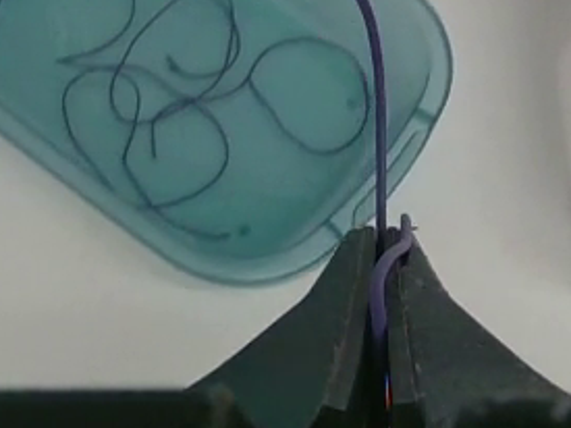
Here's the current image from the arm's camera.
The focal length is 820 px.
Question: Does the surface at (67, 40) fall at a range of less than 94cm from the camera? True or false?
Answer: true

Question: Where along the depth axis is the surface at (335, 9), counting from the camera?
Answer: 61.3cm.

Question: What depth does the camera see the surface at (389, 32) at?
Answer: Roughly 57.8cm from the viewpoint.

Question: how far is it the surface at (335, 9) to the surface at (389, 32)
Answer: 5.7cm or so.

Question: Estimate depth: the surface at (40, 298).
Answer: Around 56.2cm.

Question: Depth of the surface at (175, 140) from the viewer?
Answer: The camera is 59.7cm from the surface at (175, 140).

